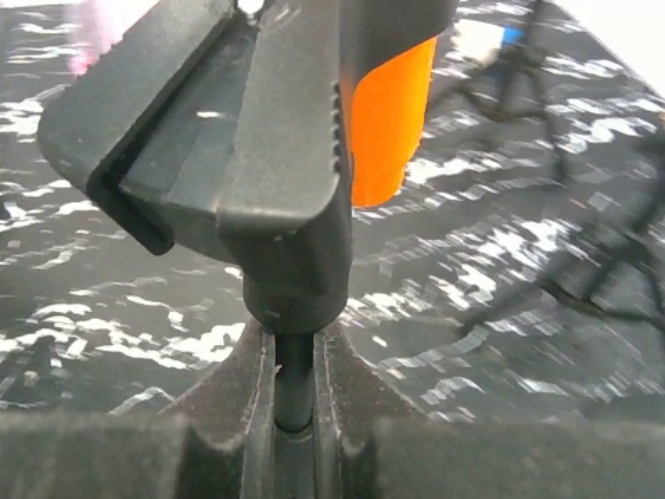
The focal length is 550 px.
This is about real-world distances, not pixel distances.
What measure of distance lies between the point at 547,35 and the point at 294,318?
0.725 metres

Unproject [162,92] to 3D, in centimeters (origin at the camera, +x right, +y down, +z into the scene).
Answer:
(-2.1, -2.0, 6.7)

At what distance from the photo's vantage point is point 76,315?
388mm

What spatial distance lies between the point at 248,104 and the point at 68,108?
0.081ft

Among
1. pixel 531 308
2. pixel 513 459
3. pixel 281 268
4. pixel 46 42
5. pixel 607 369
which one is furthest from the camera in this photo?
pixel 46 42

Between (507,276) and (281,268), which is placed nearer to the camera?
(281,268)

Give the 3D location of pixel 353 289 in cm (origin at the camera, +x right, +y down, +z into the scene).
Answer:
(1.6, 3.0, 42.2)

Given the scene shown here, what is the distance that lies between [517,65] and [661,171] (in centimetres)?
22.4

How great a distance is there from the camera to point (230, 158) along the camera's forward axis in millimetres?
60

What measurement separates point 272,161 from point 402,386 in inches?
13.20

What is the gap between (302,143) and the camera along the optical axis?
0.060 meters

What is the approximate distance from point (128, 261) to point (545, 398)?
1.063 ft

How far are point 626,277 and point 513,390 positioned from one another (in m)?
0.154

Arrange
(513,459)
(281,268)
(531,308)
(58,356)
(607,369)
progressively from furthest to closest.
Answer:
(531,308) > (607,369) > (58,356) > (281,268) > (513,459)

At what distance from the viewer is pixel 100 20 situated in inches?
16.75

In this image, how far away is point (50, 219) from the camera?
0.445m

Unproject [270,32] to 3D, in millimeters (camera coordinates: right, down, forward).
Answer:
(-8, -27, 68)

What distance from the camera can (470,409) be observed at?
1.203ft

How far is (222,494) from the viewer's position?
4.5 cm

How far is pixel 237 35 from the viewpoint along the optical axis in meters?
0.071

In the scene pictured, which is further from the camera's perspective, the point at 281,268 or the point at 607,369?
the point at 607,369

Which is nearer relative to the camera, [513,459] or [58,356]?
[513,459]

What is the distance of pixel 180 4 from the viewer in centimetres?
7.3
